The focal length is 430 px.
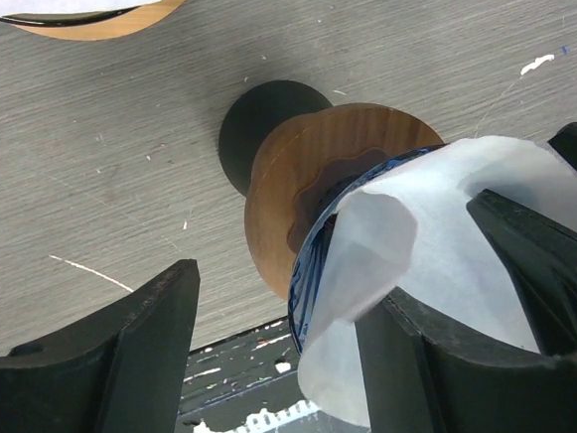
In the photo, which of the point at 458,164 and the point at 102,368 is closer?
the point at 102,368

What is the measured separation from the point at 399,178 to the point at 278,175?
0.059m

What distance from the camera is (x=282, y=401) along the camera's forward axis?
42.3cm

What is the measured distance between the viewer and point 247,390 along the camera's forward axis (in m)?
0.404

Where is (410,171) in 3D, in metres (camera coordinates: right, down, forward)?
(0.036, -0.013, 0.127)

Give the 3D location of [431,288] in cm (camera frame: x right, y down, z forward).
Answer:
(5.1, 2.6, 15.5)

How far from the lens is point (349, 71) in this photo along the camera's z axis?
0.310 metres

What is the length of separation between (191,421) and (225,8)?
353 millimetres

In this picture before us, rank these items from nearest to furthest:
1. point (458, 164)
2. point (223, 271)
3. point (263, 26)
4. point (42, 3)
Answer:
point (42, 3)
point (458, 164)
point (263, 26)
point (223, 271)

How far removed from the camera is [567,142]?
15.4 centimetres

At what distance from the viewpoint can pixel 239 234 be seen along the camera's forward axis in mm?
338

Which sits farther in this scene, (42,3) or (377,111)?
(377,111)

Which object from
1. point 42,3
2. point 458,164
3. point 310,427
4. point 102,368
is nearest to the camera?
point 102,368

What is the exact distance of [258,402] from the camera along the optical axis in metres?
0.413

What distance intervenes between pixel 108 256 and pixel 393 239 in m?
0.263

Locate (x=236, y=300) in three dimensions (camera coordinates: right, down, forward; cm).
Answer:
(-4.4, 7.1, 36.3)

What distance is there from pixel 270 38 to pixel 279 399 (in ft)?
1.075

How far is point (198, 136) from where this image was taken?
0.980 ft

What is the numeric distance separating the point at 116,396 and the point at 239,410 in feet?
1.221

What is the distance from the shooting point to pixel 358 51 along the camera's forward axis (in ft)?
1.003

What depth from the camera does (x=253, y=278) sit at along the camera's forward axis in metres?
0.359

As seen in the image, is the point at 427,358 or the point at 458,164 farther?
the point at 458,164

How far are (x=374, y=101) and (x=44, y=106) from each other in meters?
0.227
